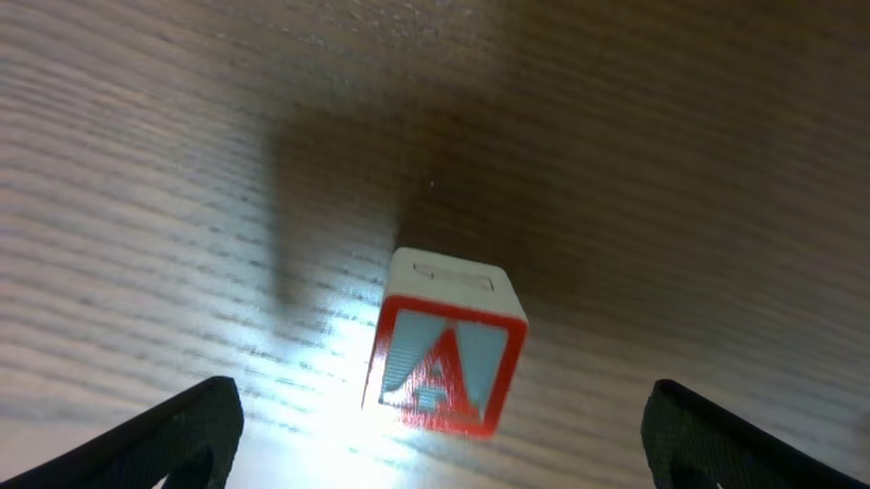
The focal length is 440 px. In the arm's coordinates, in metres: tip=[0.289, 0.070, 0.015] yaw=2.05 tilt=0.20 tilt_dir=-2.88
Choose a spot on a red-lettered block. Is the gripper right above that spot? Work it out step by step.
Red-lettered block: pixel (451, 321)
Where the gripper would land: (433, 401)
Gap right in the picture ≈ 0.003 m
Gap up in the picture ≈ 0.021 m
Picture right, in the arm's axes = (cos(yaw), sin(yaw)) = (cos(2.05), sin(2.05)) = (-0.461, 0.887)
Picture up, in the arm's axes = (-sin(yaw), cos(yaw)) = (-0.887, -0.461)
Move = gap right * picture right + gap up * picture up = 0.003 * (-0.461, 0.887) + 0.021 * (-0.887, -0.461) = (-0.020, -0.007) m
Goal = tip + move = (0.289, 0.070) + (-0.020, -0.007) = (0.269, 0.063) m
Length of the move = sqrt((-0.020)^2 + (-0.007)^2) = 0.021 m
Lined up (within 0.02 m)? 0.021 >= 0.02, so no
